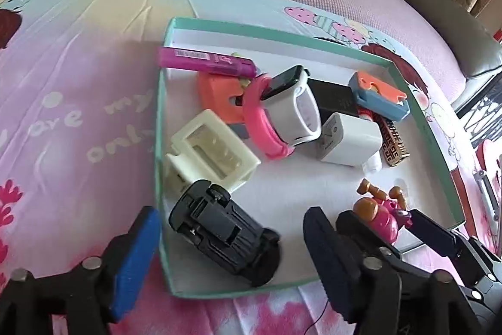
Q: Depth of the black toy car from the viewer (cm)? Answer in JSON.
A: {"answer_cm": 13.4}
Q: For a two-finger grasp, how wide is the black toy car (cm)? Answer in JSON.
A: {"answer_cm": 3.3}
